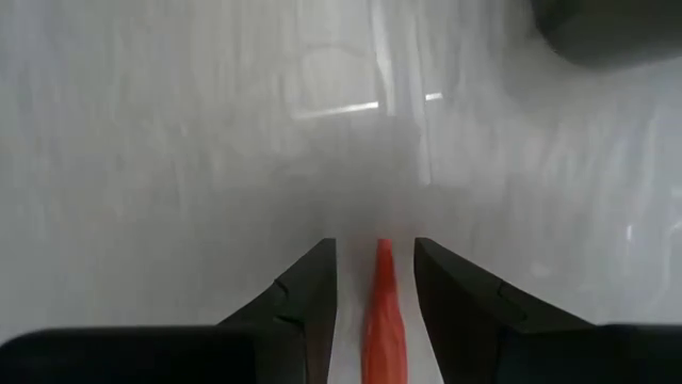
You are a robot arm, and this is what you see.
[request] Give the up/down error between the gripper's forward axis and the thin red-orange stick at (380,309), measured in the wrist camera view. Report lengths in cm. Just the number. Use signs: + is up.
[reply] -2.1
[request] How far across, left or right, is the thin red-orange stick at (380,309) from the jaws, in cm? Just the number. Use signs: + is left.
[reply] -0.3
